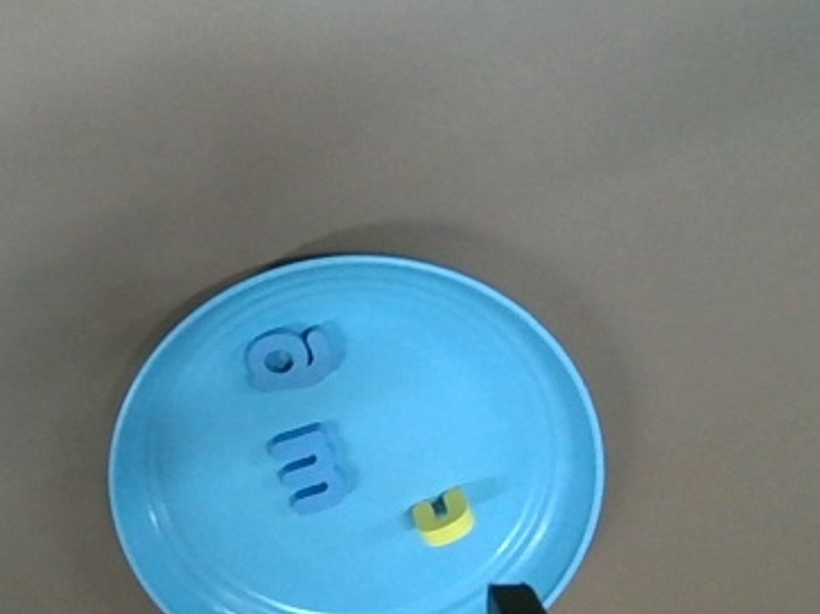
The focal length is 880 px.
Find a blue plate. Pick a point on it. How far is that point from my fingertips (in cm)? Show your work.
Where the fingertips would meet: at (231, 599), depth ≈ 16.4 cm
Blue plate: at (358, 445), depth ≈ 36.8 cm
Forward = object depth − fingertip depth = 36.8 − 16.4 = 20.4 cm
Right of the fingertips ≈ 4.0 cm
Down from the fingertips ≈ 1.0 cm
Total distance = √(forward² + right² + down²) = √(20.4² + 4.0² + 1.0²) = 20.8 cm
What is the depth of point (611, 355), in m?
0.36
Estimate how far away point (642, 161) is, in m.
0.33
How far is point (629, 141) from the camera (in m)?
0.33
